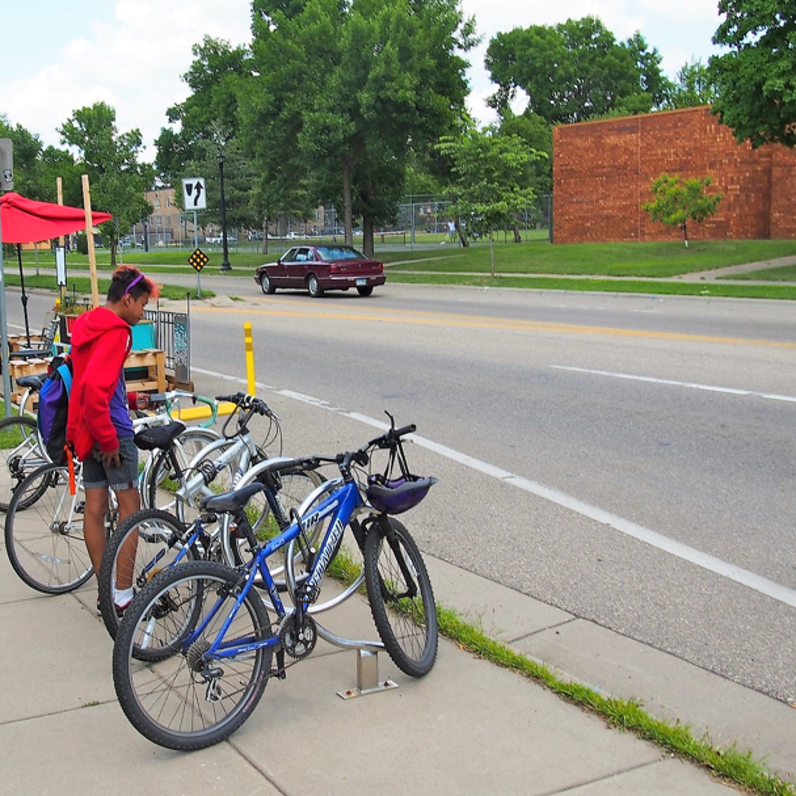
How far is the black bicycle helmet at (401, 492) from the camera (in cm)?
452.3
